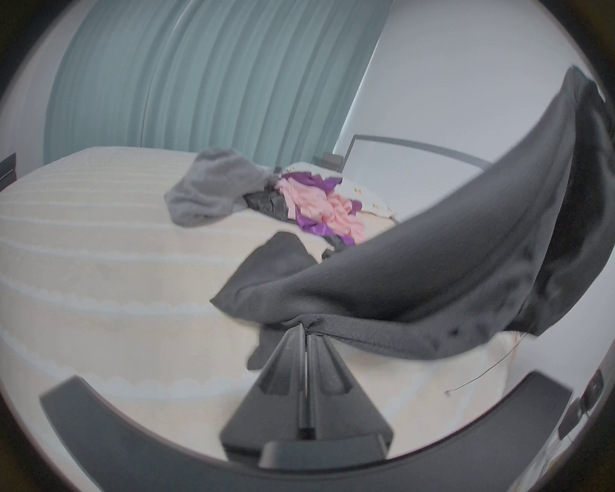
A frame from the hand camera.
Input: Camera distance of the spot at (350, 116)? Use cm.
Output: roughly 126.9 centimetres
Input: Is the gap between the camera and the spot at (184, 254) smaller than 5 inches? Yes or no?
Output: no
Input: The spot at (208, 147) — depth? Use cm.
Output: roughly 112.4 centimetres
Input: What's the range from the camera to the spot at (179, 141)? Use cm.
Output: roughly 100.2 centimetres
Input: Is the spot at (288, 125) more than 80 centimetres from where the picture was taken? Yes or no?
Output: yes
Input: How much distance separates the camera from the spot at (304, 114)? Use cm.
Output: roughly 123.7 centimetres
